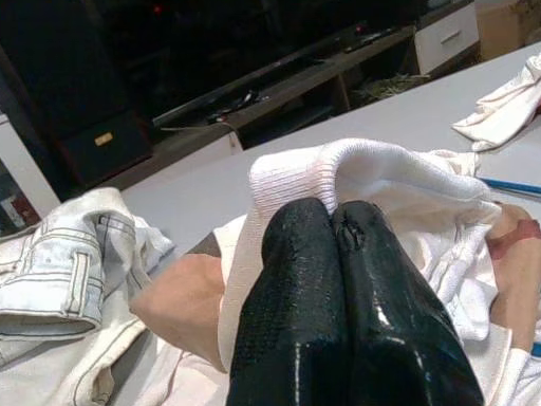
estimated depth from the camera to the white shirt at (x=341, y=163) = 10.8 centimeters
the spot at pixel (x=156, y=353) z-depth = 35.0 centimeters
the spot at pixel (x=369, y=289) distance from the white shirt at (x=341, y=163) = 5.0 centimeters
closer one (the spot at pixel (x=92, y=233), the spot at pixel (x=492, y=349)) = the spot at pixel (x=492, y=349)
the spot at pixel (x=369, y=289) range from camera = 6.4 centimeters
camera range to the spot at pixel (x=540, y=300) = 24.1 centimeters
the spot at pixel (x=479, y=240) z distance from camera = 22.8 centimeters
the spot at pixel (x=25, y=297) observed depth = 32.7 centimeters
